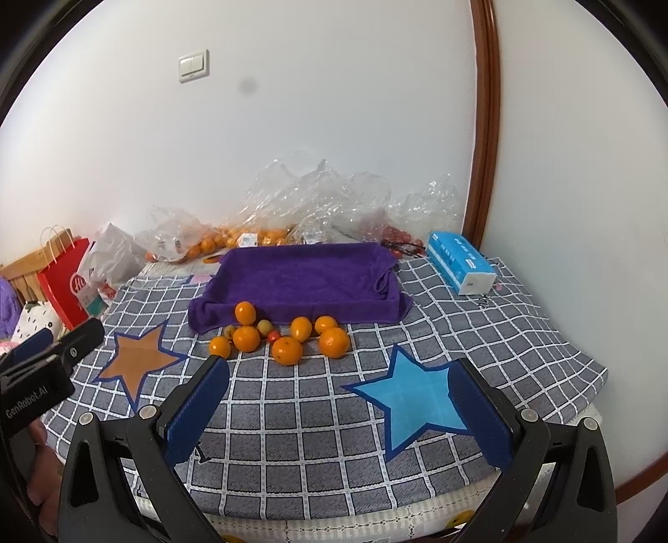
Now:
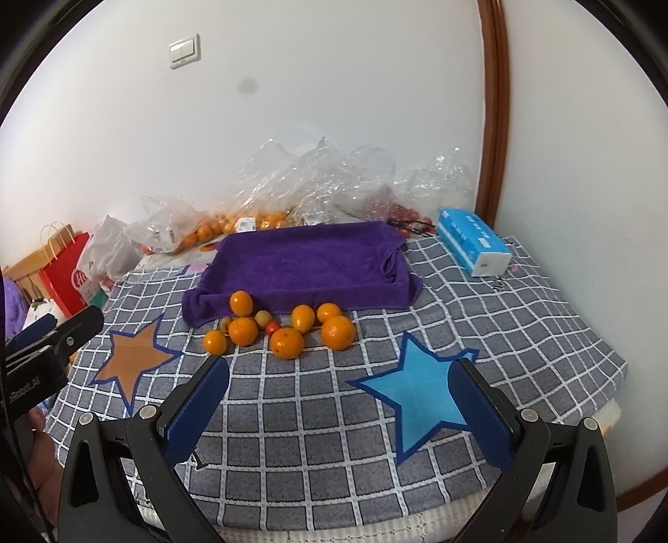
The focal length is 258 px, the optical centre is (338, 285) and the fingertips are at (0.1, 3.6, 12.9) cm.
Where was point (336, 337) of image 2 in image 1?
[333, 346]
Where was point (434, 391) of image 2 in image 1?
[421, 397]
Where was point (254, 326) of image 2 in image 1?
[257, 335]
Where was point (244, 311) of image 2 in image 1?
[247, 320]
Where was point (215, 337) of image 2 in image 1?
[220, 343]
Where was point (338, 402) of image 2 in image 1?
[333, 404]
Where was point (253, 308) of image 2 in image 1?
[256, 318]
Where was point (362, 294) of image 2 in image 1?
[356, 309]
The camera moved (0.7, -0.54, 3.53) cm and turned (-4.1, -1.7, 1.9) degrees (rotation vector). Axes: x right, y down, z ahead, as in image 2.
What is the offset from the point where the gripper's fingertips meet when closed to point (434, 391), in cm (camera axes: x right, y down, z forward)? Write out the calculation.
In image 1: (421, 397)
Lens distortion: large, but it has little effect on this depth
With the camera's turn undone = (421, 397) rotated by (4.1, 1.7, -1.9) degrees = (430, 374)
Parallax in y = 374 - 391 = -17 px
Pixels from centre = 374 - 285 = 89 px
Depth = (focal length * move down - pixels from centre * move ahead) / parallax = (258 * (-0.54) - 89 * 3.53) / (-17) = (-139.32 - 314.17) / (-17) = -453.49 / (-17) = 26.7 cm
Right of the camera ~ 11.1 cm
Down from the camera ~ 12.3 cm
From the fingertips = (right, down, depth) - fingertips = (11.1, 12.3, 26.7) - (0.1, 3.6, 12.9) = (11.0, 8.7, 13.8) cm
Between the fingers? no
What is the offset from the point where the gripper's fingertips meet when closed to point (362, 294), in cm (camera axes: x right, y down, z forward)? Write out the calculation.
In image 1: (356, 309)
Lens distortion: small
With the camera's turn undone = (356, 309) rotated by (4.1, 1.7, -1.9) degrees = (364, 290)
Parallax in y = 290 - 294 = -4 px, too small to triangulate
Estimated depth ~ 36.0 cm
Right of the camera = (x - centre x) * depth / focal length = (362 - 338) * 36.0 / 258 = 3.3 cm
Down from the camera = (y - centre y) * depth / focal length = (294 - 285) * 36.0 / 258 = 1.3 cm
From the fingertips = (right, down, depth) - fingertips = (3.3, 1.3, 36.0) - (0.1, 3.6, 12.9) = (3.2, -2.3, 23.1) cm
Between the fingers? no
